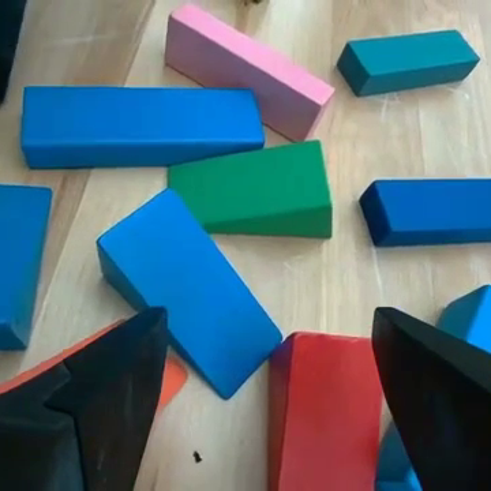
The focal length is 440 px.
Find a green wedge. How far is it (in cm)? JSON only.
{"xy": [254, 191], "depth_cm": 16.1}
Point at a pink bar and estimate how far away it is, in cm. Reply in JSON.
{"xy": [248, 71], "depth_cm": 18.0}
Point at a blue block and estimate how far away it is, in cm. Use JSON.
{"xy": [186, 289], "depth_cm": 13.7}
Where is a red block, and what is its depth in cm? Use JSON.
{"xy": [321, 408], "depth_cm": 12.5}
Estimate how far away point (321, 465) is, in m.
0.12
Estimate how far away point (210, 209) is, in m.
0.16
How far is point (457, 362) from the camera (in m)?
0.07
